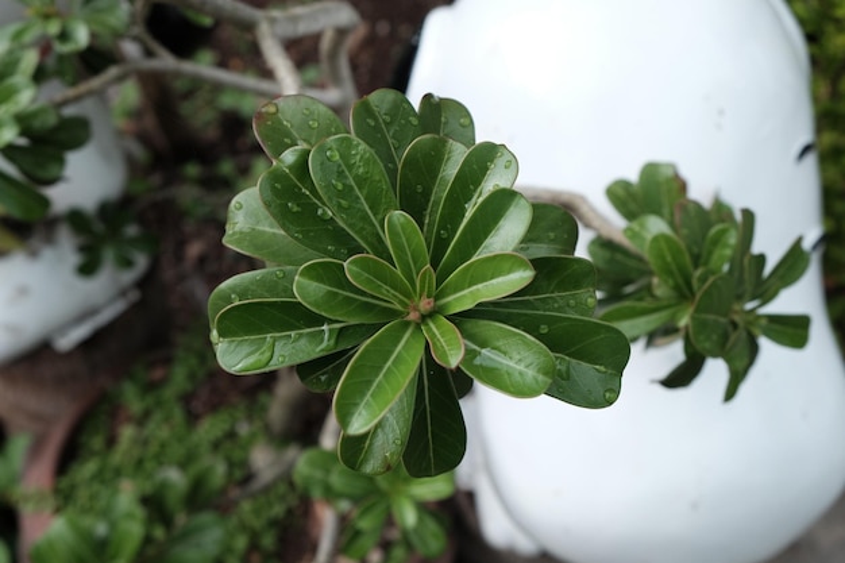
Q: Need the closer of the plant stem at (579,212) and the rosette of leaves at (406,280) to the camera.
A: Between the rosette of leaves at (406,280) and the plant stem at (579,212), the nearer to the camera turns out to be the rosette of leaves.
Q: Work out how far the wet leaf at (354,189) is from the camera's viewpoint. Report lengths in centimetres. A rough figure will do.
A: Seen from the camera, the wet leaf at (354,189) lies at a depth of 51 centimetres.
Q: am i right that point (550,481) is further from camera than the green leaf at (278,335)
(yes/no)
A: yes
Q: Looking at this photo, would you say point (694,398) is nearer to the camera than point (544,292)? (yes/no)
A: no
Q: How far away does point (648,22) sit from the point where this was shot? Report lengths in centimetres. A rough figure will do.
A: The camera is separated from point (648,22) by 77 centimetres.
